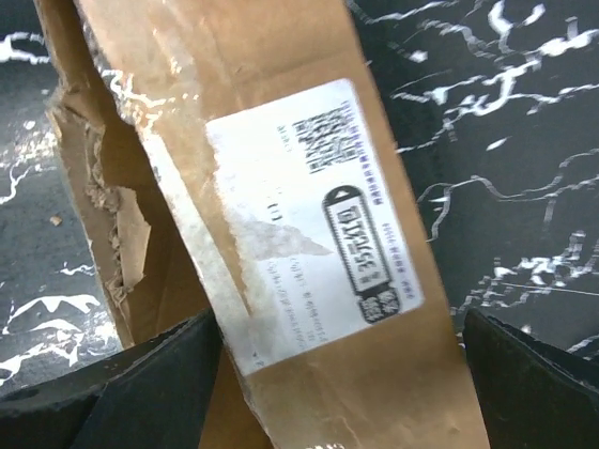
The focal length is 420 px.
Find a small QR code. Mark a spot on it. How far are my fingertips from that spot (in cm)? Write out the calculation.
Where the fingertips would meet: at (341, 315), depth ≈ 14.9 cm
Small QR code: at (326, 138), depth ≈ 12.8 cm
Ahead = object depth − fingertip depth = 12.8 − 14.9 = -2.1 cm
Right of the fingertips ≈ -0.4 cm
Down from the fingertips ≈ -5.7 cm
Distance = √(ahead² + right² + down²) = √((-2.1)² + (-0.4)² + (-5.7)²) = 6.1 cm
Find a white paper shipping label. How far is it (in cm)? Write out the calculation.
Position in the image: (328, 273)
Opposite edges: (256, 108), (333, 340)
Size in the image = √((333 − 256)² + (340 − 108)²) = 244 px
Physical size ≈ 7.4 cm
Depth = focal length × physical size / size in the image = 420 × 7.4 / 244 = 12.7 cm
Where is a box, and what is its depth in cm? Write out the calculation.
Position in the image: (246, 98)
Opposite edges: (109, 297), (413, 199)
Size in the image = √((413 − 109)² + (297 − 199)²) = 319 px
Physical size ≈ 10.0 cm
Depth = focal length × physical size / size in the image = 420 × 10.0 / 319 = 13.2 cm
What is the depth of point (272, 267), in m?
0.128
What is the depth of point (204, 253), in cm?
12.4
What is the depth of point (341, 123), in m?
0.128
